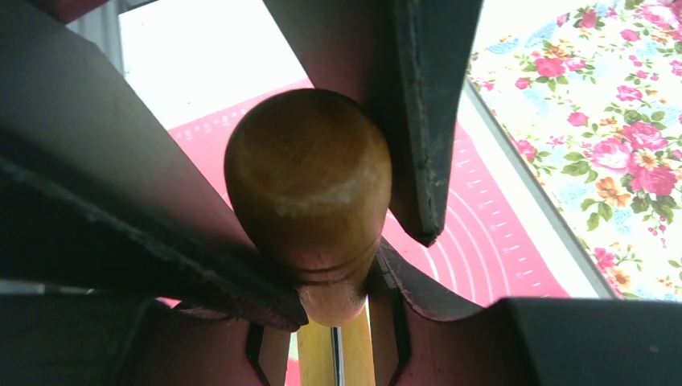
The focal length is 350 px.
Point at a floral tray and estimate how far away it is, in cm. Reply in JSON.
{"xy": [578, 82], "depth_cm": 30.1}
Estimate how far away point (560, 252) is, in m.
0.254
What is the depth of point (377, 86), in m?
0.051
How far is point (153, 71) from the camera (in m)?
0.378
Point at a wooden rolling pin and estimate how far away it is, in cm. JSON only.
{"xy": [309, 160], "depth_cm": 5.2}
